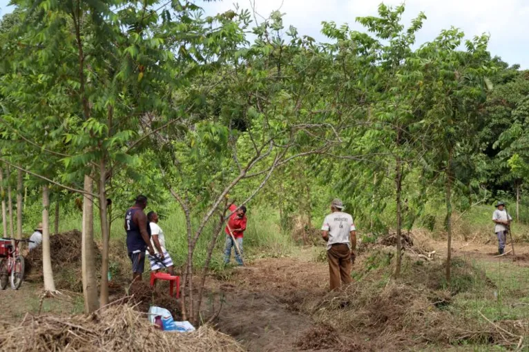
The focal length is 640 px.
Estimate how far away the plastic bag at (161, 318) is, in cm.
715.2
